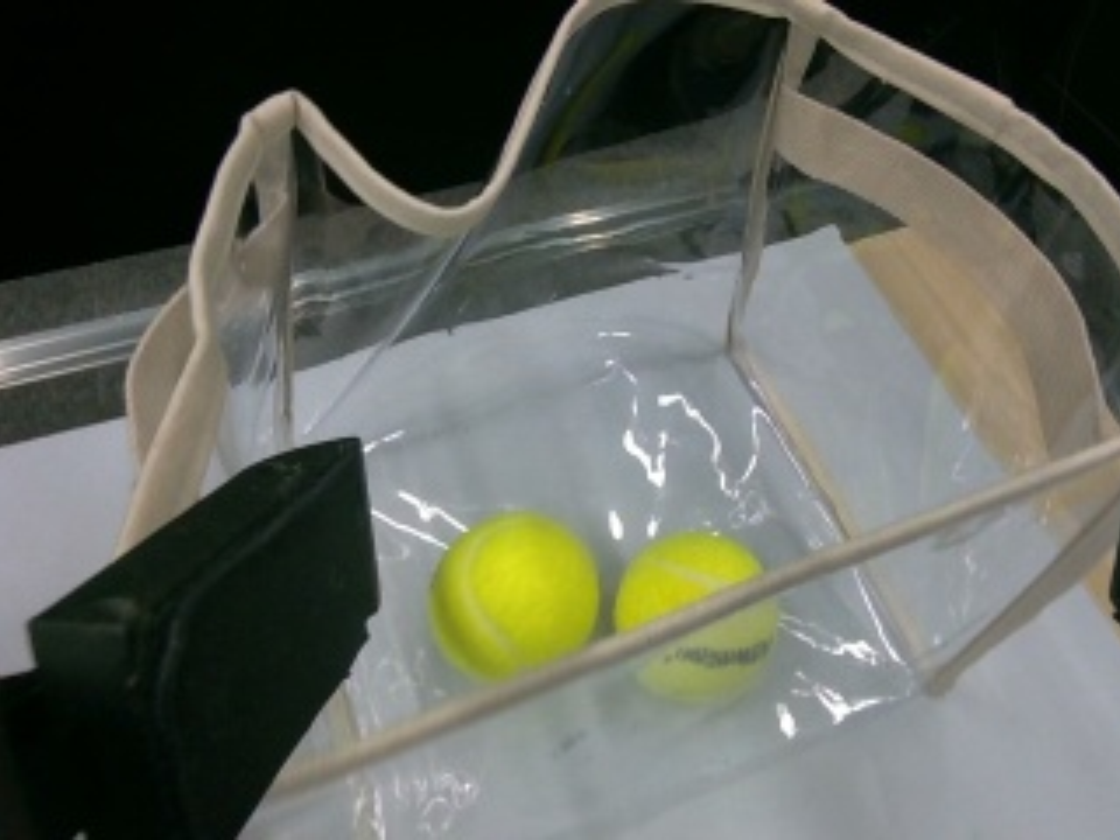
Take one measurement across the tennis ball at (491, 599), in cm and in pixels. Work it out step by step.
Real size ≈ 6.5 cm
Opposite edges: (433, 621), (594, 562)
Apparent size = √((594 - 433)² + (621 - 562)²) = 171 px
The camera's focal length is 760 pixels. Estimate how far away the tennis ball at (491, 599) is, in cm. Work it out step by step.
Distance from the camera = focal length · real size / apparent size = 760 · 6.5 / 171 = 28.9 cm
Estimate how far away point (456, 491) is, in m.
0.37
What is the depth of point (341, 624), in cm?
7.8
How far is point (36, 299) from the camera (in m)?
1.23
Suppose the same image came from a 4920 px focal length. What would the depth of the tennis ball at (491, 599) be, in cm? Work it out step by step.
Distance from the camera = focal length · real size / apparent size = 4920 · 6.5 / 171 = 187.0 cm
